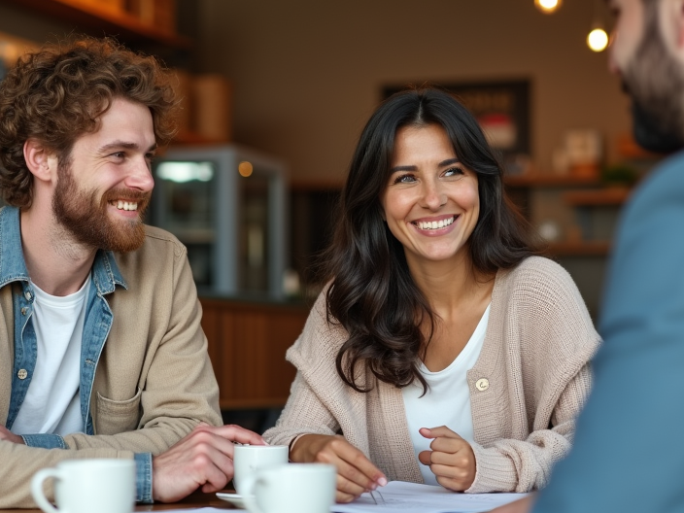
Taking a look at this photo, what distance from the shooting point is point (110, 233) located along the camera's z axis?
2.06 m

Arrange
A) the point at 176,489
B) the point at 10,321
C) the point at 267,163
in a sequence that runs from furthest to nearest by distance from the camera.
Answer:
the point at 267,163, the point at 10,321, the point at 176,489

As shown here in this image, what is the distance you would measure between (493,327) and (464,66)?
5.95 meters

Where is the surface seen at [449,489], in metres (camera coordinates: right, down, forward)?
(0.16, 0.34, 1.74)

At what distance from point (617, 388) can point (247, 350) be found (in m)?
4.96

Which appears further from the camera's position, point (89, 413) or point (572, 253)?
point (572, 253)

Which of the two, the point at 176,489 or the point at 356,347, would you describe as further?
the point at 356,347

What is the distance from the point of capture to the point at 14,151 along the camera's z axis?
221 centimetres

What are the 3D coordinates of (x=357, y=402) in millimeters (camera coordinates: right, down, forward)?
(27, 268, 2159)

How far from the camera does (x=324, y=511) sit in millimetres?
1126

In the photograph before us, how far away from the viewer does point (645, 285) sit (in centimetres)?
85

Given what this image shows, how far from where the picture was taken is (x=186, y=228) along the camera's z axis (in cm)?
698

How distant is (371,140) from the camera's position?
230cm

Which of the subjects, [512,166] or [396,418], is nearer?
[396,418]

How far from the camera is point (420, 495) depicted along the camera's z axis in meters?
1.68

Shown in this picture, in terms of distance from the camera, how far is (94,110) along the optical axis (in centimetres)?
211

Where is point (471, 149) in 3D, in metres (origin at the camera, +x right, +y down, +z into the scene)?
(0.25, -0.21, 2.29)

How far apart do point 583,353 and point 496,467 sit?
338mm

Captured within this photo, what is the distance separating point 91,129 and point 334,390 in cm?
65

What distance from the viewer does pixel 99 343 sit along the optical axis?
2.04 m

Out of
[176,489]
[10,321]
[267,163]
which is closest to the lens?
[176,489]

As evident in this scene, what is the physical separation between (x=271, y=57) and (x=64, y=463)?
729cm

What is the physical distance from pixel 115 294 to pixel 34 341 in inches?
7.1
